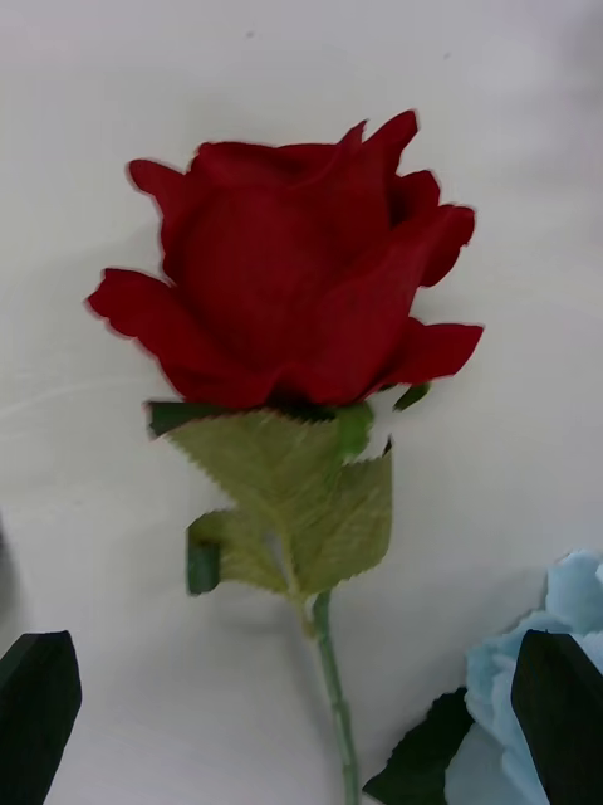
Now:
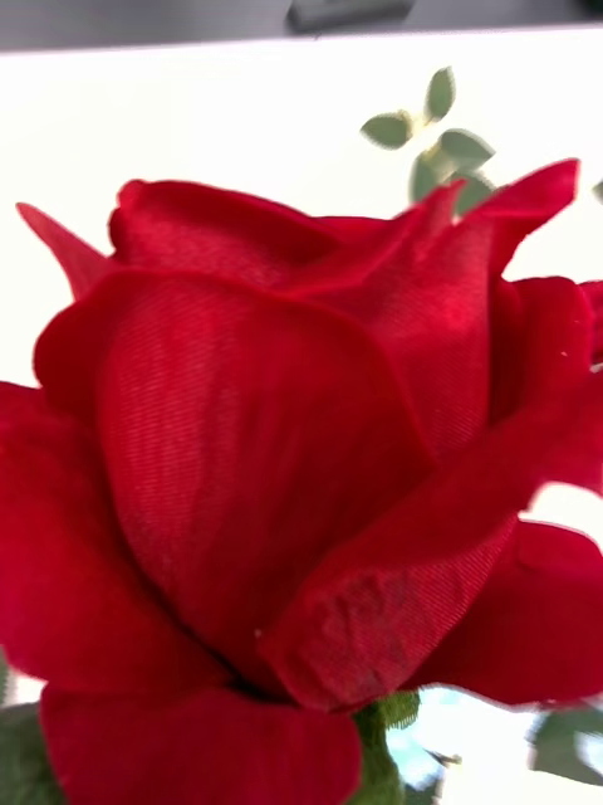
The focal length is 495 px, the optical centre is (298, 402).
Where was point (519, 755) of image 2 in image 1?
out of view
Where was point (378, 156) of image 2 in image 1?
out of view
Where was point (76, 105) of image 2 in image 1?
out of view
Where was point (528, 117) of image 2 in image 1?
out of view
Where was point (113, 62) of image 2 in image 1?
out of view
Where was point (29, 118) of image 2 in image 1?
out of view
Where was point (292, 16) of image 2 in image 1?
out of view
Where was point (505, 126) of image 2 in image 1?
out of view
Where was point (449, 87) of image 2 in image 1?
out of view
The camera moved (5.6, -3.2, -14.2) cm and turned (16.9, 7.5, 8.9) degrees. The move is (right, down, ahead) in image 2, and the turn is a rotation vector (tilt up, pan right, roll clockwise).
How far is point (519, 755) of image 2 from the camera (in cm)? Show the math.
Same point in image 1: out of view, so can't triangulate
Depth ~ 35.4 cm
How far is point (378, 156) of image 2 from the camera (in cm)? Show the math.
Same point in image 1: out of view, so can't triangulate
Depth ~ 38.3 cm
